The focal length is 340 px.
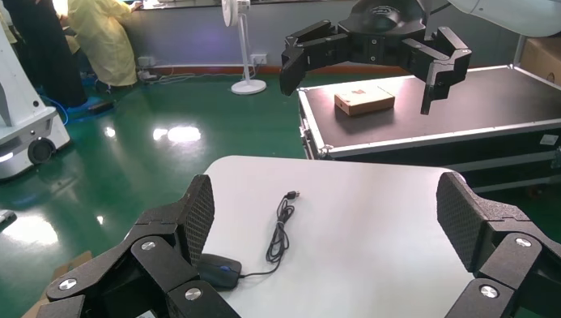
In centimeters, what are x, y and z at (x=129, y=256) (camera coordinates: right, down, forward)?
(-4.6, 3.0, 11.0)

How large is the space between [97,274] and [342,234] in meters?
0.433

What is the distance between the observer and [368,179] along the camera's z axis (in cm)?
58.2

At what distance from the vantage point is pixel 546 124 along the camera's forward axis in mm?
1625

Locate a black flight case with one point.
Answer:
(461, 122)

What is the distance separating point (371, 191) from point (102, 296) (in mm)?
504

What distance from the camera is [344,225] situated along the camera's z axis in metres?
0.514

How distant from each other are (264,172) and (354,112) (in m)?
1.328

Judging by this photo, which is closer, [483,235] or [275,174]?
[483,235]

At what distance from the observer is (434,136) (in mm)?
1621

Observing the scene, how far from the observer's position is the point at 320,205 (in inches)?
21.59

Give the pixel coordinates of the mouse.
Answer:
(218,269)

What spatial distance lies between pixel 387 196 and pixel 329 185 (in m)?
0.097

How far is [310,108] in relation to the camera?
184.1cm

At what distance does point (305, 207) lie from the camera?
55.0cm

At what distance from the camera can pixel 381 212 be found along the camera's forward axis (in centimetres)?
52.7

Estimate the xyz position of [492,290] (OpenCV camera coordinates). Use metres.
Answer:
(0.053, 0.032, 0.084)
